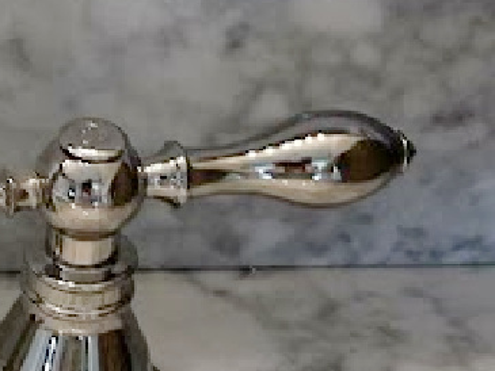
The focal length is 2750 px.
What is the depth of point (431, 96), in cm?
70.5
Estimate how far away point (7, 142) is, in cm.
70.5
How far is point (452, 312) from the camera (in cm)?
72.8
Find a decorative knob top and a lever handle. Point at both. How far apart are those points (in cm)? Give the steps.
Decorative knob top: pixel (79, 182), depth ~ 62.7 cm
Lever handle: pixel (288, 163), depth ~ 62.8 cm
Offset in the image plane ~ 4.8 cm
Depth offset = 62.8 - 62.7 = 0.1 cm
Straight-line distance = sqrt(offset in the image plane**2 + depth offset**2) = sqrt(4.8**2 + 0.1**2) = 4.8 cm
